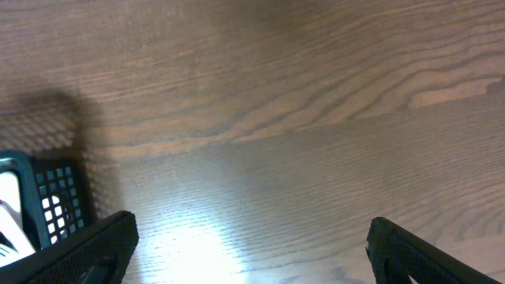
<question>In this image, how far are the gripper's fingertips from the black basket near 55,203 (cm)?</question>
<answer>approx. 25 cm</answer>
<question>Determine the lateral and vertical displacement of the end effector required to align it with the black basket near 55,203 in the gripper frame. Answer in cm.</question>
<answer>left 19 cm; down 9 cm</answer>
